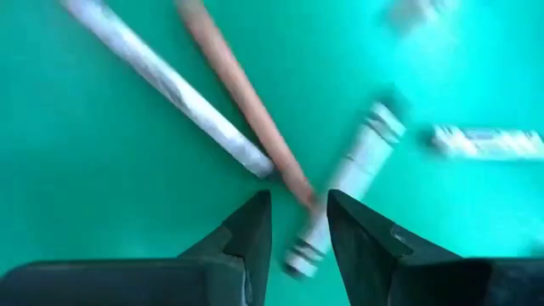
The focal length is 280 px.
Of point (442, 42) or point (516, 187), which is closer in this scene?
point (442, 42)

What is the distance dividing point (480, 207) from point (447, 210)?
22 millimetres

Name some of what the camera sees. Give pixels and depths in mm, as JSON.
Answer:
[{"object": "brown crayon", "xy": [246, 101], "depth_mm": 101}, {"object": "grey crayon", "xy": [357, 166], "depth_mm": 116}]

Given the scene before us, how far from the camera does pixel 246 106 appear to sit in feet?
0.333

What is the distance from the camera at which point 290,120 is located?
0.108 metres

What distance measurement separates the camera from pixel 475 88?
0.129 meters

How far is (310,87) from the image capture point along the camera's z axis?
0.108m

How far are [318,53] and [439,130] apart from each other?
2.64 inches

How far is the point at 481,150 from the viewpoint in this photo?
13.2 cm

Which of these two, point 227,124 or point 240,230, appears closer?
point 240,230

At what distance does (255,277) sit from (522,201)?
0.161 meters

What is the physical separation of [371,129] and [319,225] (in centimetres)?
4.6

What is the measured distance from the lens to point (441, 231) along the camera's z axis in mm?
137

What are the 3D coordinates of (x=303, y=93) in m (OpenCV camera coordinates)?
(0.012, -0.024, 0.107)

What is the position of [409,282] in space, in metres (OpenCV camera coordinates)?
(0.026, 0.024, 0.052)

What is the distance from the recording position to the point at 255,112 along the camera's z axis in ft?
0.335

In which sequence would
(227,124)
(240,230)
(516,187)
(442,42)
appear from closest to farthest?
(240,230) < (227,124) < (442,42) < (516,187)

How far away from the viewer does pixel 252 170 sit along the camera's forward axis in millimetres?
105
